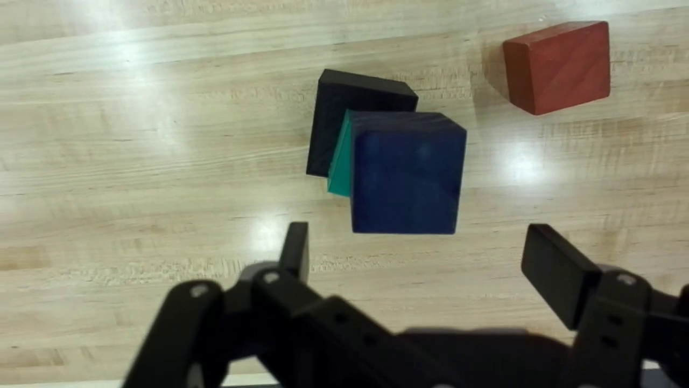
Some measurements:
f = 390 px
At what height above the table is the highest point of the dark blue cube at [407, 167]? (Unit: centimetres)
The top of the dark blue cube at [407, 167] is 16.4 cm above the table.
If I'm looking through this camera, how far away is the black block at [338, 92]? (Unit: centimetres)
The camera depth at the black block at [338, 92] is 25.7 cm.
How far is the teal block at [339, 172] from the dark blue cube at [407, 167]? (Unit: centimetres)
Measured in 3D, the distance from the teal block at [339, 172] to the dark blue cube at [407, 167] is 6.1 cm.
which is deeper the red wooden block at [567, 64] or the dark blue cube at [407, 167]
Between the red wooden block at [567, 64] and the dark blue cube at [407, 167], the object deeper in the scene is the red wooden block.
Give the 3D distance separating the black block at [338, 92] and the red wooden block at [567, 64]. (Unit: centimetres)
The real-world distance between the black block at [338, 92] and the red wooden block at [567, 64] is approximately 15.1 cm.
